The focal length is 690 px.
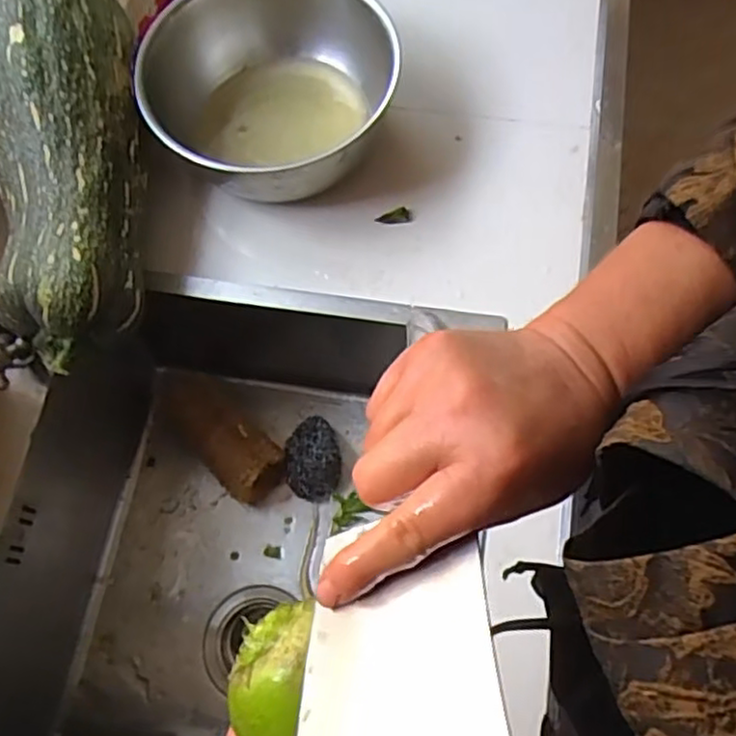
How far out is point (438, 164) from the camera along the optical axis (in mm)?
649

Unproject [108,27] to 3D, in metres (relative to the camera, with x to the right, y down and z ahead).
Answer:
(-0.217, -0.285, 0.580)

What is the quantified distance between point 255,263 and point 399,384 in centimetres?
38.4

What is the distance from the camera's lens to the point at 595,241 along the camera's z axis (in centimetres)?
61.7

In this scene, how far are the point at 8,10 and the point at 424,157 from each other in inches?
14.17

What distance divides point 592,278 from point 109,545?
624 mm

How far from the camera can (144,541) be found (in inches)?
29.49

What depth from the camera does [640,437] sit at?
24.6 centimetres

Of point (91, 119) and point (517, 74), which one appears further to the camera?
point (517, 74)

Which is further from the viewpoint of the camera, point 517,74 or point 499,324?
point 517,74

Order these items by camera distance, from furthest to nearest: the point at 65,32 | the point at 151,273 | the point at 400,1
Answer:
1. the point at 400,1
2. the point at 151,273
3. the point at 65,32

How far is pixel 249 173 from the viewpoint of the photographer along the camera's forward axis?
0.559 meters

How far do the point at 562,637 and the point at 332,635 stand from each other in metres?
0.122

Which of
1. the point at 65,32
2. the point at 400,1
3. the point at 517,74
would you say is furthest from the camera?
the point at 517,74

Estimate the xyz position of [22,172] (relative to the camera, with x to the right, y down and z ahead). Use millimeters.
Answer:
(-271, -153, 545)

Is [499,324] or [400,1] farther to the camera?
[400,1]

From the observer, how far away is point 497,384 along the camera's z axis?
264mm

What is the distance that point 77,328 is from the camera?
1.738ft

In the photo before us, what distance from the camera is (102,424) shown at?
821 mm

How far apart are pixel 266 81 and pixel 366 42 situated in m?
0.115

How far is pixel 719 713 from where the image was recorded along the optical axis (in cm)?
20.9

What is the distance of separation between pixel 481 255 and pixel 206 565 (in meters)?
0.432

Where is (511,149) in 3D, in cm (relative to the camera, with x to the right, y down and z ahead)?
(13.6, -20.6, 64.9)
